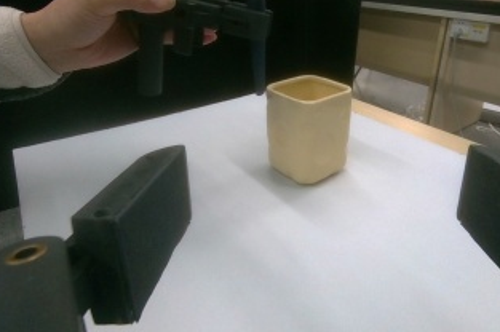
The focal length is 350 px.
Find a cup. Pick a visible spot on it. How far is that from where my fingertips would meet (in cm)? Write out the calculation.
Where the fingertips would meet: at (319, 160), depth ≈ 11.2 cm
Cup: at (321, 154), depth ≈ 40.1 cm
Forward = object depth - fingertip depth = 40.1 - 11.2 = 28.9 cm
Right of the fingertips ≈ 2.6 cm
Down from the fingertips ≈ 0.9 cm
Total distance = sqrt(forward^2 + right^2 + down^2) = sqrt(28.9^2 + 2.6^2 + 0.9^2) = 29.0 cm
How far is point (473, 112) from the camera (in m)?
2.095
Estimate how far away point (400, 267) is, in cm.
30.9
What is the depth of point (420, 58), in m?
1.771
